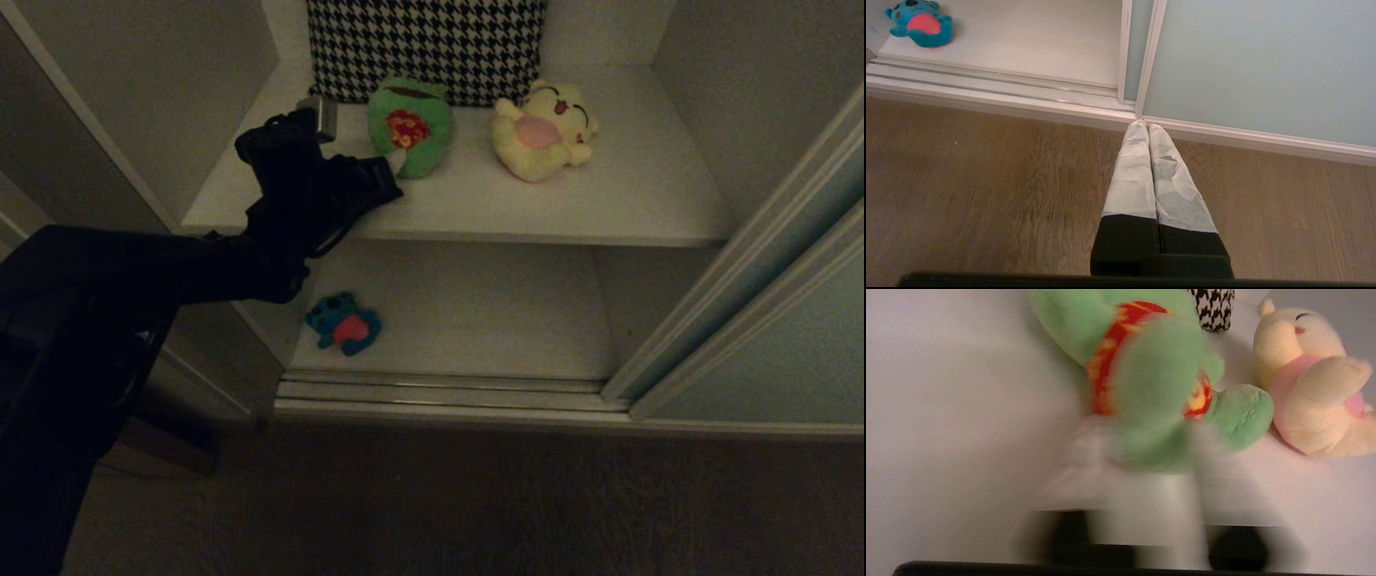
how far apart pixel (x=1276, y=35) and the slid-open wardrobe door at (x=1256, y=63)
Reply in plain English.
The distance is about 6.4 cm.

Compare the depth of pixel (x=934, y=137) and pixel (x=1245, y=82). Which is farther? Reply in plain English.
Pixel (x=934, y=137).

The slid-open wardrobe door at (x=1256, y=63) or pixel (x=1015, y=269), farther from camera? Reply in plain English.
I think pixel (x=1015, y=269).

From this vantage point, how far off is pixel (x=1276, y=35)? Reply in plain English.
Estimated at 41.7 cm.

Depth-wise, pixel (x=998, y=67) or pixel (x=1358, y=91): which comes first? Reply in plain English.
Pixel (x=1358, y=91) is nearer.

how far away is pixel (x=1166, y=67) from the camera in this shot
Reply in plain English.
The depth is 50.8 cm.

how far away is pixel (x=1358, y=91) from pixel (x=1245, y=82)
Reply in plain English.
Somewhere around 22.9 cm.

